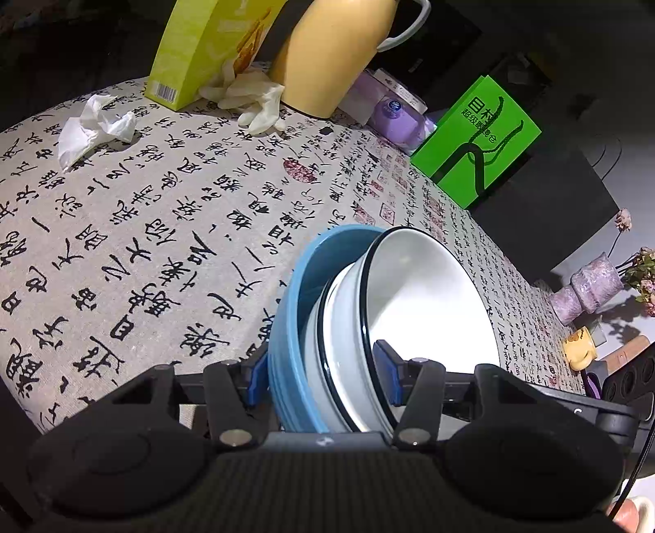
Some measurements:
The camera depth at the yellow jug at (332, 53) is 38.3 cm.
The camera depth at the calligraphy-print tablecloth at (135, 230) is 18.1 cm.
The camera depth at point (392, 372) is 11.2 cm.
The camera depth at the crumpled tissue at (92, 125) is 17.8 cm.
The camera depth at the green bag at (479, 140) is 55.9 cm.
The camera depth at the lime snack box at (205, 45) is 23.6 cm.
